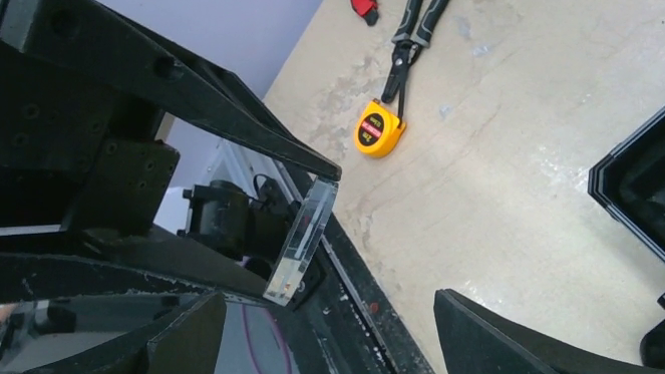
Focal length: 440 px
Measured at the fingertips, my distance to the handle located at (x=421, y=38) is 0.41 m.
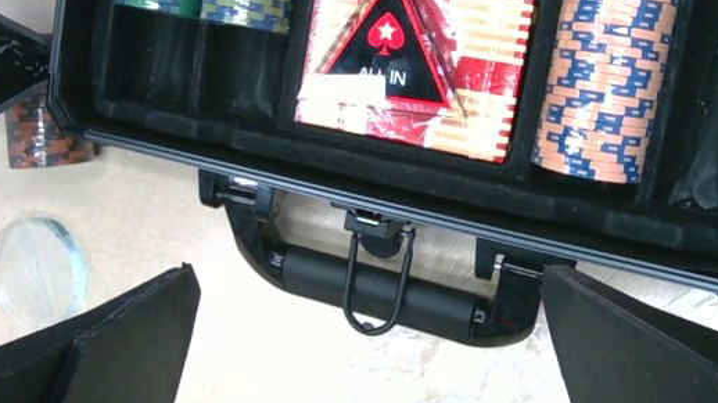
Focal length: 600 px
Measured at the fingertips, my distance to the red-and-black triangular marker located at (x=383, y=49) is 0.12 m.
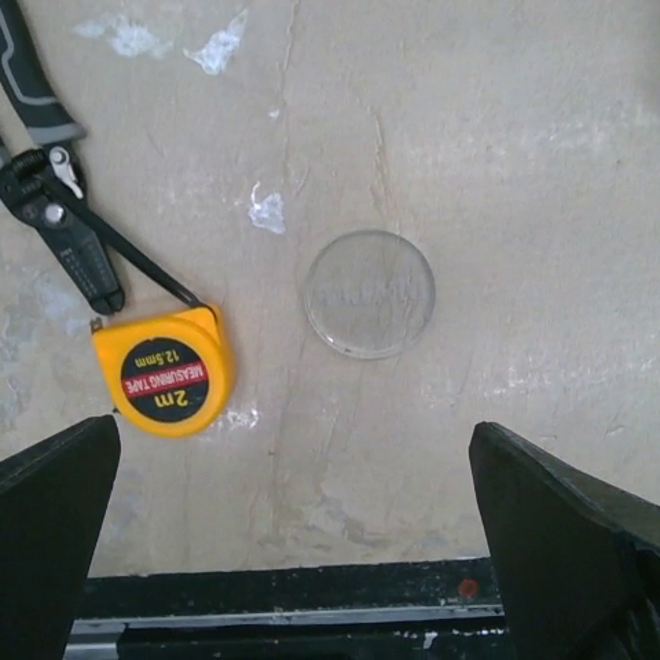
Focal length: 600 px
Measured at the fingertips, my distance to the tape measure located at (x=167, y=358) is 0.13 m.
